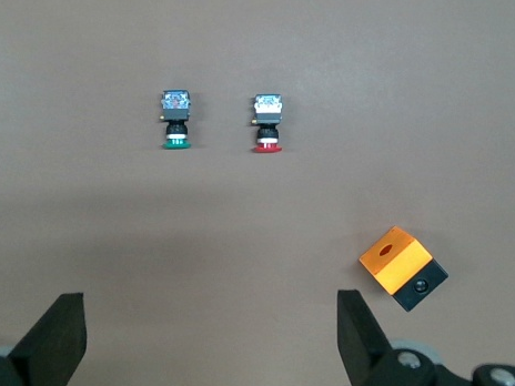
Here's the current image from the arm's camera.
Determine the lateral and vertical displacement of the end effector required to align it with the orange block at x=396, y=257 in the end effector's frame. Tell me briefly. Go 8 inches to the right and 5 inches down.
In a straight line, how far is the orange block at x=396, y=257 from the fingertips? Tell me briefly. roughly 17 inches
